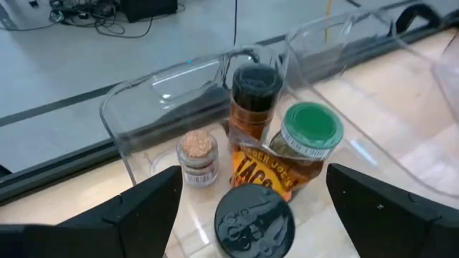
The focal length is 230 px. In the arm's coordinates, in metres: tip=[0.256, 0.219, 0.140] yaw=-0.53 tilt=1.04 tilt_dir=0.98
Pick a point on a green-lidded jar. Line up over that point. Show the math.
Green-lidded jar: pixel (309, 130)
Spot straight below the gripper: (244, 197)
Offset right in the image ≈ 0.049 m
Offset up in the image ≈ 0.052 m
Image right, in the arm's axes = (cos(yaw), sin(yaw)) = (cos(-0.53), sin(-0.53)) = (0.863, -0.506)
Image up, in the arm's axes = (-sin(yaw), cos(yaw)) = (0.506, 0.863)
Move = offset right × image right + offset up × image up = 0.049 × (0.863, -0.506) + 0.052 × (0.506, 0.863) = (0.069, 0.020) m
Target = tip + move = (0.256, 0.219) + (0.069, 0.020) = (0.325, 0.239) m
Distance to move = √(0.069² + 0.020²) = 0.072 m
Lined up before the move (within 0.02 m)? 0.072 ≥ 0.02, so no
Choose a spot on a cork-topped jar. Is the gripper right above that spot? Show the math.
Cork-topped jar: pixel (197, 155)
Spot straight below the gripper: (244, 197)
Offset right in the image ≈ -0.034 m
Offset up in the image ≈ 0.064 m
Image right, in the arm's axes = (cos(yaw), sin(yaw)) = (cos(-0.53), sin(-0.53)) = (0.863, -0.506)
Image up, in the arm's axes = (-sin(yaw), cos(yaw)) = (0.506, 0.863)
Move = offset right × image right + offset up × image up = -0.034 × (0.863, -0.506) + 0.064 × (0.506, 0.863) = (0.003, 0.072) m
Target = tip + move = (0.256, 0.219) + (0.003, 0.072) = (0.259, 0.291) m
Distance to move = √(0.003² + 0.072²) = 0.072 m
Lined up (within 0.02 m)? 0.072 ≥ 0.02, so no
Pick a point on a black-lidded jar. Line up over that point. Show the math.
Black-lidded jar: pixel (255, 214)
Spot straight below the gripper: (244, 197)
Offset right in the image ≈ 0.006 m
Offset up in the image ≈ -0.009 m
Image right, in the arm's axes = (cos(yaw), sin(yaw)) = (cos(-0.53), sin(-0.53)) = (0.863, -0.506)
Image up, in the arm's axes = (-sin(yaw), cos(yaw)) = (0.506, 0.863)
Move = offset right × image right + offset up × image up = 0.006 × (0.863, -0.506) + (-0.009) × (0.506, 0.863) = (0.001, -0.011) m
Target = tip + move = (0.256, 0.219) + (0.001, -0.011) = (0.257, 0.208) m
Distance to move = √(0.001² + (-0.011)²) = 0.011 m
Lined up before the move (within 0.02 m)? 0.011 < 0.02, so yes
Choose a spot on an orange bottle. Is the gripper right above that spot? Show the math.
Orange bottle: pixel (255, 100)
Spot straight below the gripper: (244, 197)
Offset right in the image ≈ 0.015 m
Offset up in the image ≈ 0.092 m
Image right, in the arm's axes = (cos(yaw), sin(yaw)) = (cos(-0.53), sin(-0.53)) = (0.863, -0.506)
Image up, in the arm's axes = (-sin(yaw), cos(yaw)) = (0.506, 0.863)
Move = offset right × image right + offset up × image up = 0.015 × (0.863, -0.506) + 0.092 × (0.506, 0.863) = (0.059, 0.072) m
Target = tip + move = (0.256, 0.219) + (0.059, 0.072) = (0.315, 0.291) m
Distance to move = √(0.059² + 0.072²) = 0.093 m
Lined up (within 0.02 m)? 0.093 ≥ 0.02, so no
